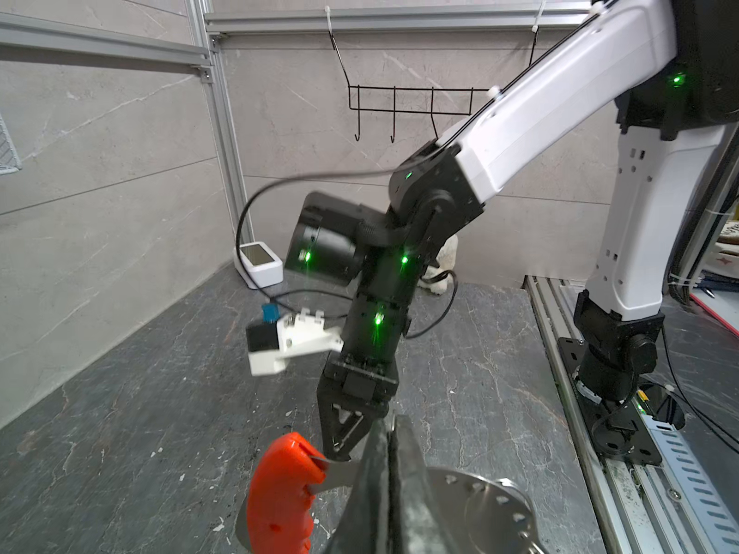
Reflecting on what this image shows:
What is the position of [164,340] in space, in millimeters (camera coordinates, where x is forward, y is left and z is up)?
(562, 346, -100)

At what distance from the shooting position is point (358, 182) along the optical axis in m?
0.727

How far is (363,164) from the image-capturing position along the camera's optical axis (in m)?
0.702

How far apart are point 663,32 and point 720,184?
0.501 metres

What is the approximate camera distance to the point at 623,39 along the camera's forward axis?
0.711ft

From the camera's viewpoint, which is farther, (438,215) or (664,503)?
(664,503)

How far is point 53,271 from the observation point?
483mm

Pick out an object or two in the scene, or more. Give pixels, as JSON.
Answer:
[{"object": "keyring", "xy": [285, 488]}]

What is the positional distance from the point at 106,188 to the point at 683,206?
78.3 centimetres

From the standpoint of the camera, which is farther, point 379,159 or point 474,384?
point 379,159

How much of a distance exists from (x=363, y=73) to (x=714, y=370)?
0.780 metres

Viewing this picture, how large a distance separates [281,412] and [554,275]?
0.633 meters

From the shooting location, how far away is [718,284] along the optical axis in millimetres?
621

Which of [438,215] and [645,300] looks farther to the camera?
[645,300]

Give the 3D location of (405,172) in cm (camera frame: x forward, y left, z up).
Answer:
(26.5, -3.2, 8.5)

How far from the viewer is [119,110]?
535 millimetres

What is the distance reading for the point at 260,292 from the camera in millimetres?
674

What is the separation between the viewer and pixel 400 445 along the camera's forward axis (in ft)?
0.263
